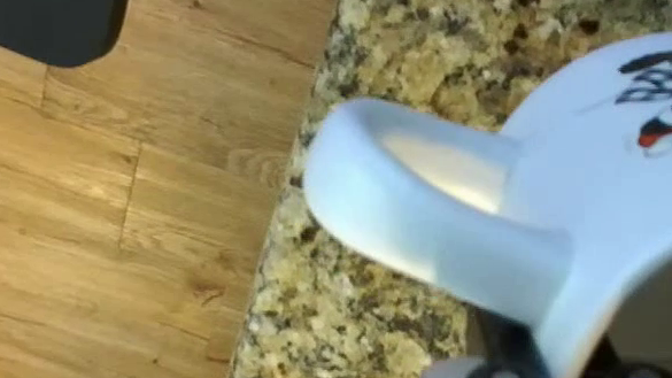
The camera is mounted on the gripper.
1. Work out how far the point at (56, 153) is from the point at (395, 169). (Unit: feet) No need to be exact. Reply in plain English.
Straight line: 4 ft.
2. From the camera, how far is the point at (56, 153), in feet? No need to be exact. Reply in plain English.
About 4 ft from the camera.
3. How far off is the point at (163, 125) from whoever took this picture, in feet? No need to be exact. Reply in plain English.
Roughly 4 ft from the viewpoint.
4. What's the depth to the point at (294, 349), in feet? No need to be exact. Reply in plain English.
1 ft, roughly.
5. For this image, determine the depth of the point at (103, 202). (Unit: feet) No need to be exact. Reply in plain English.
It's roughly 4 ft from the lens.
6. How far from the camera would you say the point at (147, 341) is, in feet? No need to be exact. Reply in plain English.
Approximately 4 ft.
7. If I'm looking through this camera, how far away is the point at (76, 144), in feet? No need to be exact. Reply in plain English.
4 ft.
